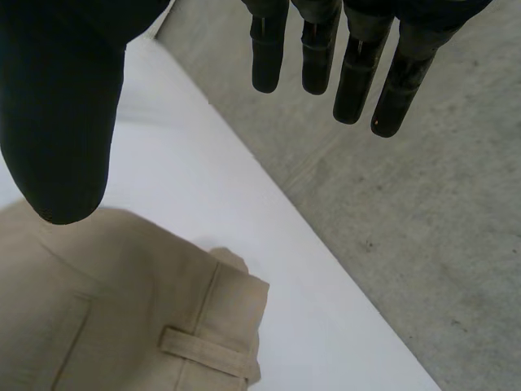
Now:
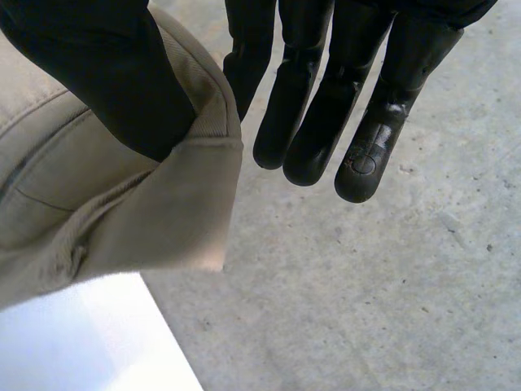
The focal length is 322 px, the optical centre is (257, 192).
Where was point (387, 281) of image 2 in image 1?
out of view
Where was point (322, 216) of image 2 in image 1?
[497, 112]
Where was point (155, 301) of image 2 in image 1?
[312, 230]
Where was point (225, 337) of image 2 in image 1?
[392, 256]
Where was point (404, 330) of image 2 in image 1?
out of view
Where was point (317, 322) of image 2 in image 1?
[502, 231]
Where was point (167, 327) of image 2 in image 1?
[329, 252]
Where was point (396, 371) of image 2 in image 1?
out of view
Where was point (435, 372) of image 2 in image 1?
out of view
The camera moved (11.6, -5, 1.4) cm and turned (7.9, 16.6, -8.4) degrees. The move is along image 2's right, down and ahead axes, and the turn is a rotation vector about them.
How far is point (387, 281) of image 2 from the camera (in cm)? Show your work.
Same point in image 1: out of view, so can't triangulate
Depth ≈ 58.3 cm
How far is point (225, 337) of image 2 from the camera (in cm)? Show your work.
Same point in image 1: (392, 256)
Lens distortion: small
Without the rotation = (392, 256) rotated by (-7.9, -16.6, 8.4) degrees = (282, 310)
Shift in x = 282 - 225 = 57 px
Pixels from centre = 282 - 257 = 25 px
Depth = (focal length * move right - pixels from centre * move ahead) / shift = (322 * 11.6 - 25 * 1.4) / 57 = (3735.2 - 35) / 57 = 3700.2 / 57 = 64.9 cm
